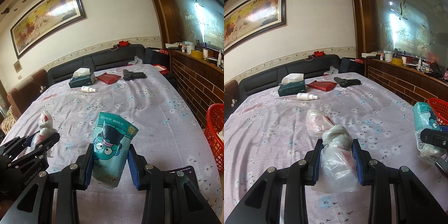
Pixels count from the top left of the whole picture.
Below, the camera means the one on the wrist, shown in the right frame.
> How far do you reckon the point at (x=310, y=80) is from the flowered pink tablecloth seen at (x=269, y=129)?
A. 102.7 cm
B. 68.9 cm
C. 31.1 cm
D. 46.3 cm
D
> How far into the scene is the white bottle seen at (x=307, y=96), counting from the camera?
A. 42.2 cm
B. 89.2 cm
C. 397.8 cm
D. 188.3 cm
A
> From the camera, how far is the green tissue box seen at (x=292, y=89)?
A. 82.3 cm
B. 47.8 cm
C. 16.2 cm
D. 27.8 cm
B
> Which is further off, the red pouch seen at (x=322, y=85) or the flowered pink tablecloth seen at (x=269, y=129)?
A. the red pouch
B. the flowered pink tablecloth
A
